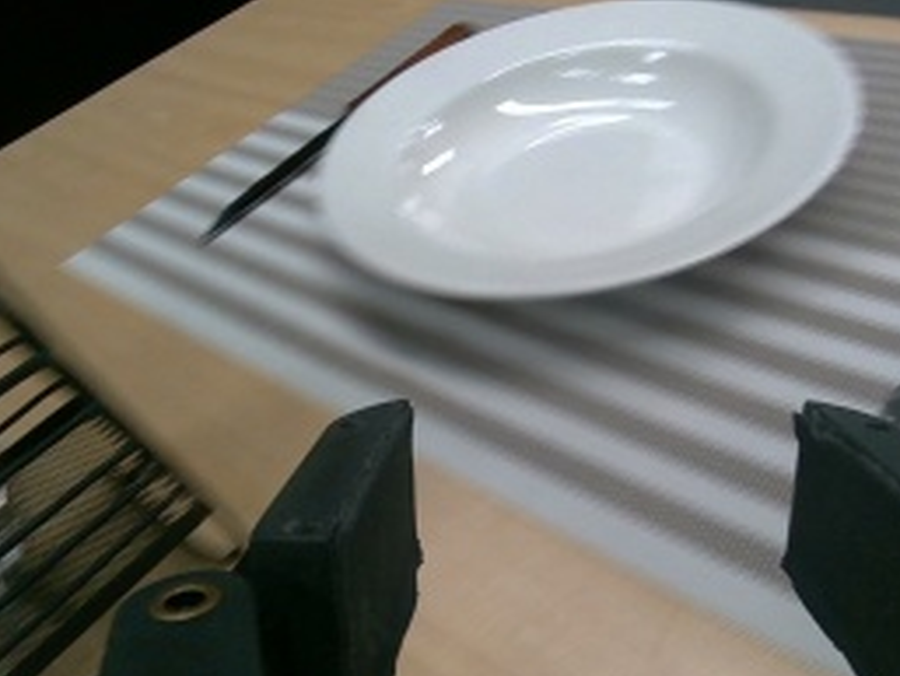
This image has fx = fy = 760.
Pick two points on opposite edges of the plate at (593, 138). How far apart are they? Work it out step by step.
Actual span ≈ 20.6 cm
Edge pixels: (315, 202), (858, 94)
Span in pixels = √((858 − 315)² + (202 − 94)²) = 554 px
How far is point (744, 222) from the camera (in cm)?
24.4
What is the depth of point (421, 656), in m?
0.20
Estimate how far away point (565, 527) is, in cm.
22.1
